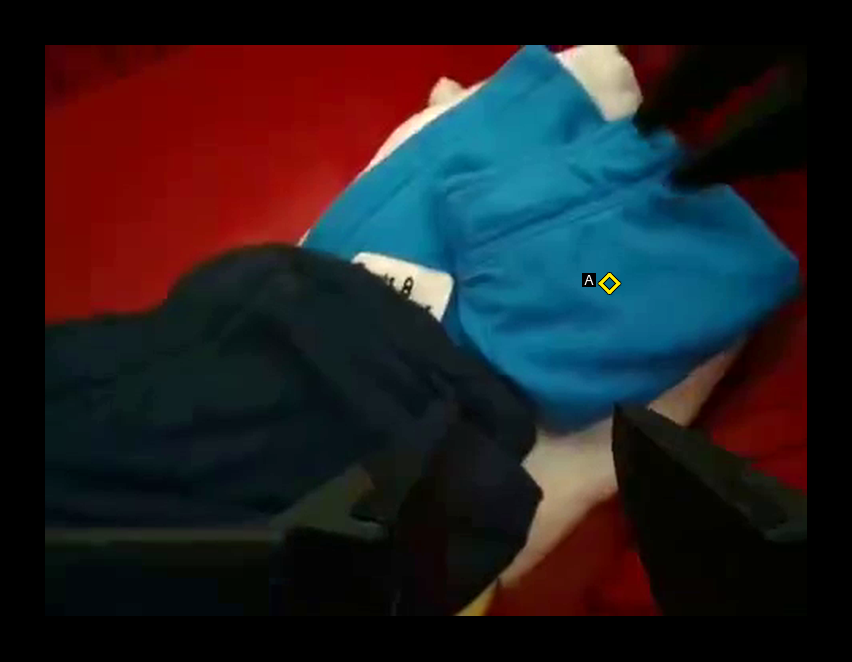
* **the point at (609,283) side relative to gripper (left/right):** right
